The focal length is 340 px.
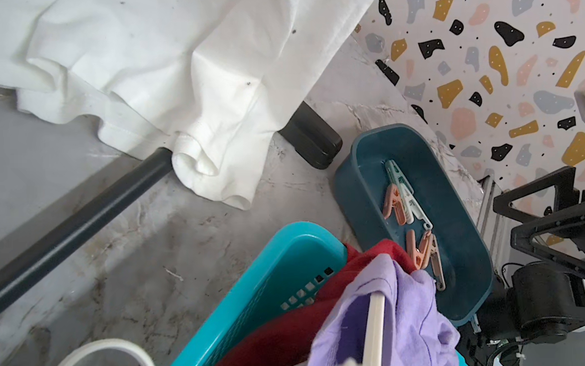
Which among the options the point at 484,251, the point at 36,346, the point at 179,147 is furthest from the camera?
the point at 484,251

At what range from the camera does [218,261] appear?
1.079ft

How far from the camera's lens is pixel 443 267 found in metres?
0.463

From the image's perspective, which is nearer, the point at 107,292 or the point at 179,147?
the point at 107,292

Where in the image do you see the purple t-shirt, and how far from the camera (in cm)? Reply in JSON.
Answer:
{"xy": [422, 355], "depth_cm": 22.5}

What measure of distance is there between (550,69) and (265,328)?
1.945 feet

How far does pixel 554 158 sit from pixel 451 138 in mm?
196

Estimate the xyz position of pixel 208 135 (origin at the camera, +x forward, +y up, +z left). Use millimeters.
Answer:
(324, 37, 69)

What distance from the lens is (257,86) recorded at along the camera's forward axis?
14.50 inches

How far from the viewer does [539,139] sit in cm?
57.0

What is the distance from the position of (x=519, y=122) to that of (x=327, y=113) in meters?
0.378

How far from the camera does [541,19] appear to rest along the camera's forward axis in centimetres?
49.4

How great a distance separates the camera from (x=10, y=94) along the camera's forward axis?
0.324m

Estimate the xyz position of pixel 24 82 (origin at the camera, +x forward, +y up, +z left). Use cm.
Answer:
(31.3, 6.8, 19.7)

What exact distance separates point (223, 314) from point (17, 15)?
26.7 cm

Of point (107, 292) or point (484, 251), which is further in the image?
point (484, 251)

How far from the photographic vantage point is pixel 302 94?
0.353 m

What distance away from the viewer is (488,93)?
0.584 m
